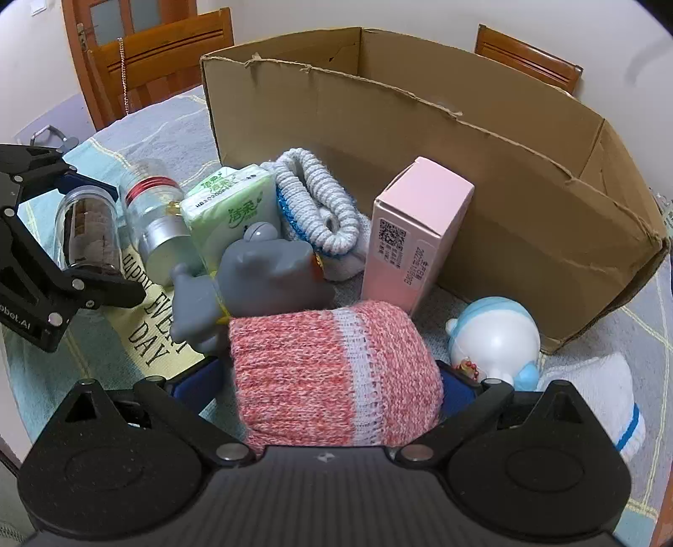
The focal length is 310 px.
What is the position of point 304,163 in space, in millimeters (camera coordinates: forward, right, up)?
(147, -10, 62)

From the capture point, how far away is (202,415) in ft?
0.448

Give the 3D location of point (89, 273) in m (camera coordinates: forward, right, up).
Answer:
(0.128, -0.122, 0.008)

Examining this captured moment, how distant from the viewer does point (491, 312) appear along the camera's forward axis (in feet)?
0.410

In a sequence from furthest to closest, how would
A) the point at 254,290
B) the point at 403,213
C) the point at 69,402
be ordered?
the point at 254,290 → the point at 403,213 → the point at 69,402

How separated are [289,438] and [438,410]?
6.2 cm

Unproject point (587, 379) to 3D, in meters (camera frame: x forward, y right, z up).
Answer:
(0.143, 0.170, -0.059)

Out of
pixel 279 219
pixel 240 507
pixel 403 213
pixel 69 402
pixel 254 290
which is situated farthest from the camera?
pixel 279 219

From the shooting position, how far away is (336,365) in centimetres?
11.7

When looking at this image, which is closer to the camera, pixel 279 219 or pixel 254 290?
pixel 254 290

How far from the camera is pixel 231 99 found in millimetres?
176

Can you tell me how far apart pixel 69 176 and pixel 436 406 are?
0.886ft

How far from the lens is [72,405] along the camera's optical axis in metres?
0.061

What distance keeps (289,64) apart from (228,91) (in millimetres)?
66

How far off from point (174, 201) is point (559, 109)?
1.114ft

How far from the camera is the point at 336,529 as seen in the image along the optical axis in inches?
1.45

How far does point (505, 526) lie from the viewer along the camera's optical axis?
3.2 cm

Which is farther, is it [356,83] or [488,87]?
[488,87]

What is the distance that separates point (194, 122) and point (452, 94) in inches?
11.71

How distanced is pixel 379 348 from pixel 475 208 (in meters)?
0.075

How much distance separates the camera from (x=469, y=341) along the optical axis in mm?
123

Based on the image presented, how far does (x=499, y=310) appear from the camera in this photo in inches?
4.91
